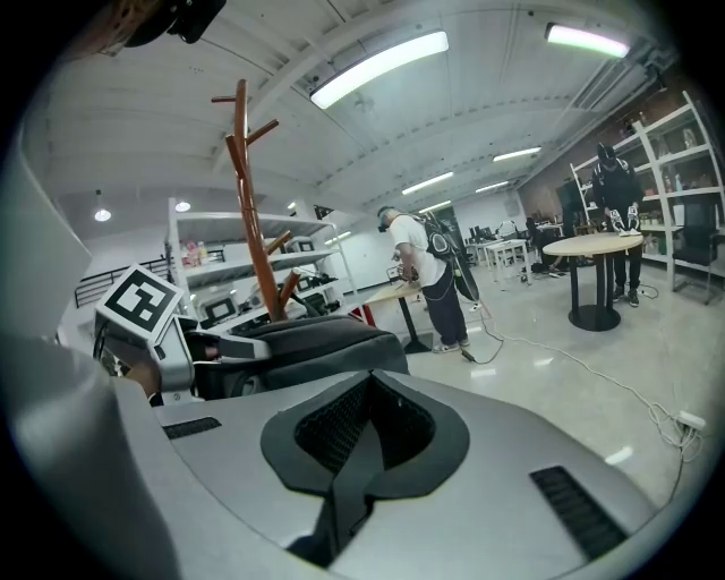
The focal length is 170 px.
How much distance separates the camera from point [474, 186]? Around 4.25 m.
Depth check: which is nearer the camera, point [282, 344] or point [483, 290]? Point [282, 344].
How far is point [281, 307] from where the picture was taken? Around 0.28 m.
Please identify which of point [274, 261] and point [269, 286] is nearest the camera. Point [269, 286].
Quick check: how far is point [269, 286] from point [483, 290]? Around 3.48 m.
From the camera's point of view, is point [322, 306] more than 1 m away? Yes.
